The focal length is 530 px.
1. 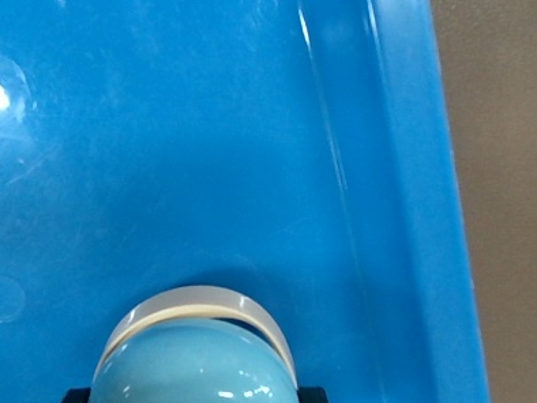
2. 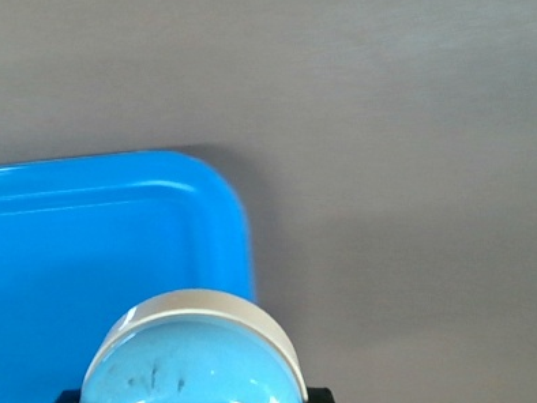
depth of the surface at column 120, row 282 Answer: The surface at column 120, row 282 sits about 252mm away.
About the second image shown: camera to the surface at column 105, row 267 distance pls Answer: About 250mm from the camera.
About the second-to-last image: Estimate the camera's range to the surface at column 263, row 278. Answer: Maybe 169mm.
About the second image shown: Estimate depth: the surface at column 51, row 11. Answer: Depth: 232mm.
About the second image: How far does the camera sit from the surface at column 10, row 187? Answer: It's 210mm away.
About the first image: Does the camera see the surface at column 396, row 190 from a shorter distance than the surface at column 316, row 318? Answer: Yep.
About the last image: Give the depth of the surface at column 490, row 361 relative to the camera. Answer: Depth: 274mm.
